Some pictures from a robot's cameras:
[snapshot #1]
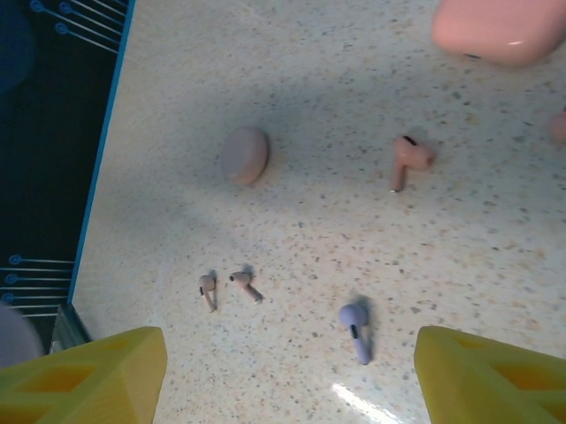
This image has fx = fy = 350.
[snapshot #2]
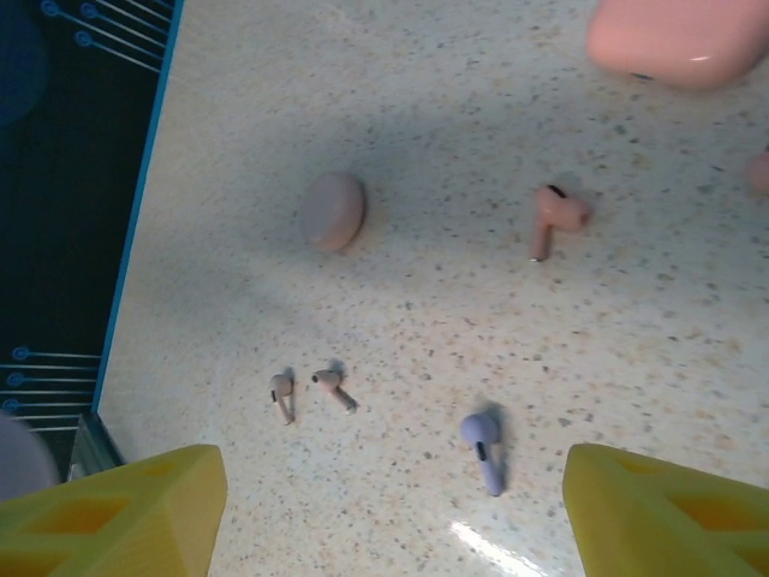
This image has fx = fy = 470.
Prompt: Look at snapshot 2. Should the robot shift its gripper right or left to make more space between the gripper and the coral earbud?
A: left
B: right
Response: A

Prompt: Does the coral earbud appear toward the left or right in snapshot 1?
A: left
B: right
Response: B

